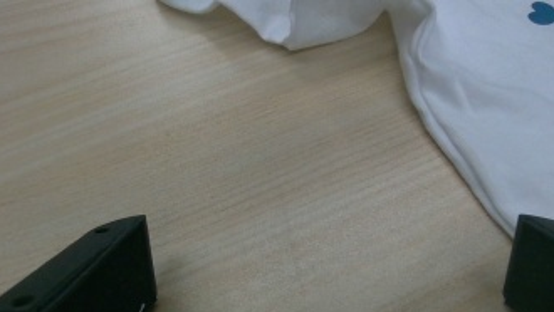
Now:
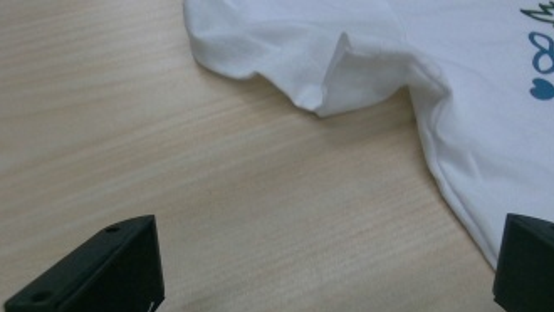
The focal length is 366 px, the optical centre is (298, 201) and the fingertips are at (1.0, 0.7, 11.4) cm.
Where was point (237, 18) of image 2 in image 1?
out of view
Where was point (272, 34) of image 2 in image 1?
out of view
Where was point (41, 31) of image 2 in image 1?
out of view
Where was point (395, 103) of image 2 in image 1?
[376, 34]
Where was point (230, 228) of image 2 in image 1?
[188, 171]
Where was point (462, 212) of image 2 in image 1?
[448, 145]
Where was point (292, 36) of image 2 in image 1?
out of view
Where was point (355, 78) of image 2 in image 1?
[325, 3]
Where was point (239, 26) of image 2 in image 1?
out of view
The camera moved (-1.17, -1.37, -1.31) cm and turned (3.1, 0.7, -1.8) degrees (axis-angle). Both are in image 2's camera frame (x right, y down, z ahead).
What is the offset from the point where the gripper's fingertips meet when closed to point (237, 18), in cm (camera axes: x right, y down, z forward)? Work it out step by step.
Match in image 1: out of view, so can't triangulate
Depth ≈ 17.5 cm
Right of the camera = (x - centre x) · depth / focal length = (237 - 298) · 17.5 / 366 = -2.9 cm
Down from the camera = (y - centre y) · depth / focal length = (18 - 201) · 17.5 / 366 = -8.8 cm
Offset = (right, down, depth) - fingertips = (-2.9, -8.8, 17.5) - (1.0, 0.7, 11.4) = (-3.9, -9.5, 6.1) cm
Between the fingers? no
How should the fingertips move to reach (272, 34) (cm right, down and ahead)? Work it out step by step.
Match in image 1: out of view, so can't triangulate
Depth ≈ 15.8 cm
Right of the camera = (x - centre x) · depth / focal length = (272 - 298) · 15.8 / 366 = -1.1 cm
Down from the camera = (y - centre y) · depth / focal length = (34 - 201) · 15.8 / 366 = -7.2 cm
Offset = (right, down, depth) - fingertips = (-1.1, -7.2, 15.8) - (1.0, 0.7, 11.4) = (-2.1, -7.9, 4.4) cm
Between the fingers? no
